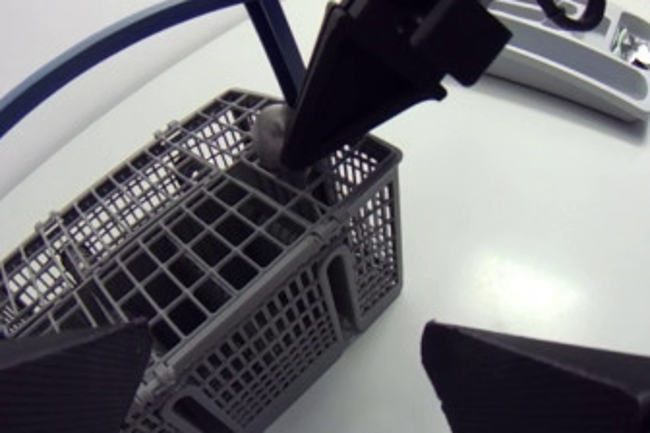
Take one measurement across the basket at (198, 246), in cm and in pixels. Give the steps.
Physical size ≈ 17.8 cm
Edge pixels: (124, 162), (311, 381)
Size in the image = √((311 - 124)² + (381 - 162)²) = 288 px
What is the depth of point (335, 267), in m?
0.22
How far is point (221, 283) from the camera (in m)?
0.18
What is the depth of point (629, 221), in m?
0.28
